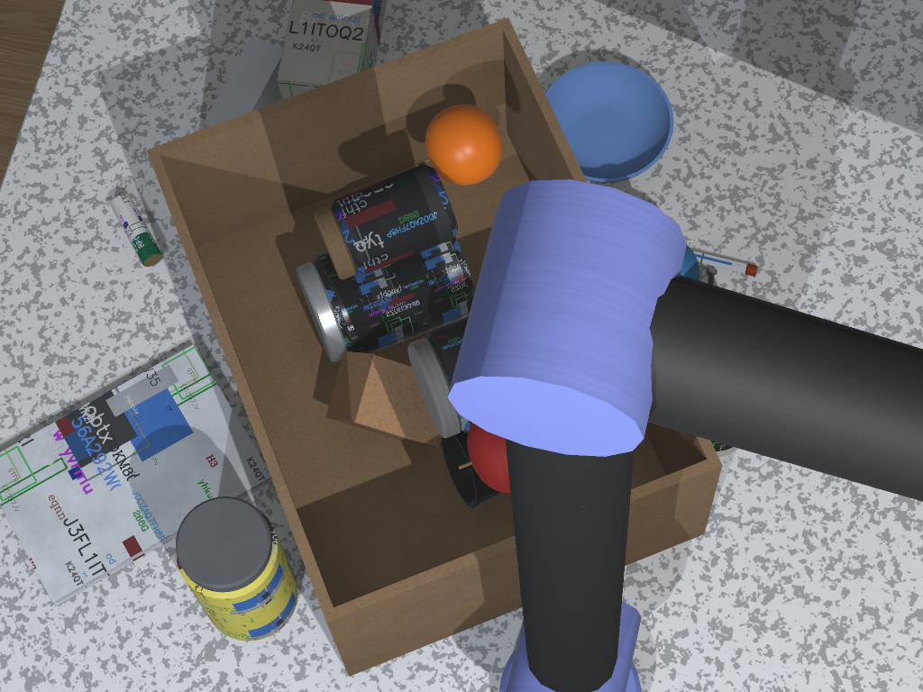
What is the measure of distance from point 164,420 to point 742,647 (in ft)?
1.623

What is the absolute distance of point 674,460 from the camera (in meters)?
1.506

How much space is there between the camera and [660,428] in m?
1.513

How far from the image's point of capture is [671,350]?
30.89 inches

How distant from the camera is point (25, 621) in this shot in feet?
5.049

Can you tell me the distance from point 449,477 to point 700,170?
0.346 meters

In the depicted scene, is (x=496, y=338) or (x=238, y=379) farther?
(x=238, y=379)

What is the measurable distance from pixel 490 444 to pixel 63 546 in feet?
1.238

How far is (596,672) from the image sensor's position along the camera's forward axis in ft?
4.214

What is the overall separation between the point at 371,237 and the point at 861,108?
47.0 cm

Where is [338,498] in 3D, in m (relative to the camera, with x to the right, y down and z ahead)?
(-0.098, 0.122, 1.564)

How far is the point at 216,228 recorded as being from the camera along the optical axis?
5.371 feet

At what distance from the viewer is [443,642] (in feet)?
4.984

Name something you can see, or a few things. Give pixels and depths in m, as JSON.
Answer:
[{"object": "bowl", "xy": [612, 119], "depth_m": 1.682}, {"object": "book", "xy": [124, 473], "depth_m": 1.569}]

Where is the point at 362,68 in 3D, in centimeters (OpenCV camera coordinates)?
(-8.3, -23.4, 164.9)

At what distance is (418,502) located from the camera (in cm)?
156.0

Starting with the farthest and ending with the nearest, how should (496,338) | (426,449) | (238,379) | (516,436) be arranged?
1. (426,449)
2. (238,379)
3. (516,436)
4. (496,338)

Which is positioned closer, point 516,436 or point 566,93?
point 516,436
